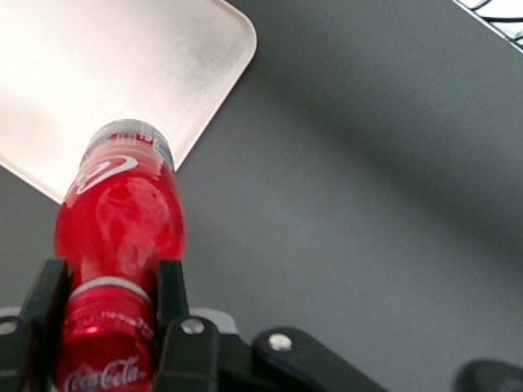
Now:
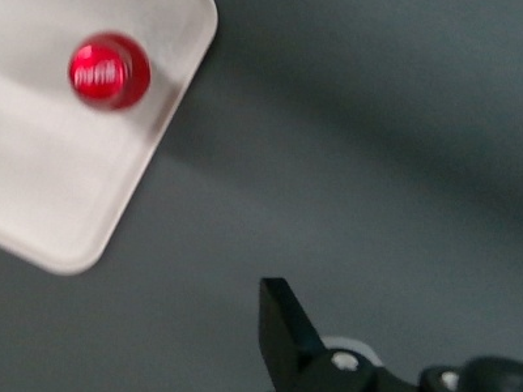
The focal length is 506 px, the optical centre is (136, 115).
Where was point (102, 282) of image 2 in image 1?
hidden
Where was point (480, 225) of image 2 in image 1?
[442, 238]
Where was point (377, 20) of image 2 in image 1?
[378, 65]
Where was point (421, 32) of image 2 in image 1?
[411, 79]
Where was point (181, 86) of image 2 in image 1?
[222, 94]
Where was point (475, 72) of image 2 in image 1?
[449, 116]
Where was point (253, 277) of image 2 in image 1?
[258, 259]
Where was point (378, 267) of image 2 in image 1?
[359, 263]
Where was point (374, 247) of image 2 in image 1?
[357, 246]
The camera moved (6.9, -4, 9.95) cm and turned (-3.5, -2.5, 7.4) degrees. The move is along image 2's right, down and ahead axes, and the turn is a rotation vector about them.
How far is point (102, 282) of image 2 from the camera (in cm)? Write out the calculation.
Same point in image 1: hidden, so can't triangulate
Depth by eye ≈ 43.7 cm
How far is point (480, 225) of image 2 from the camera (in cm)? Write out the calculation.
Same point in image 1: (442, 238)
Lens distortion: small
With the camera's turn undone = (442, 238) rotated by (3.5, 2.5, -7.4) degrees = (481, 166)
Shift in y = 166 − 225 = -59 px
Pixels from centre = 166 − 115 = 51 px
Depth = (focal length × move down − pixels from centre × move ahead) ÷ shift = (506 × (-4) − 51 × 9.95) ÷ (-59) = (-2024 − 507.45) ÷ (-59) = -2531.45 ÷ (-59) = 42.9 cm
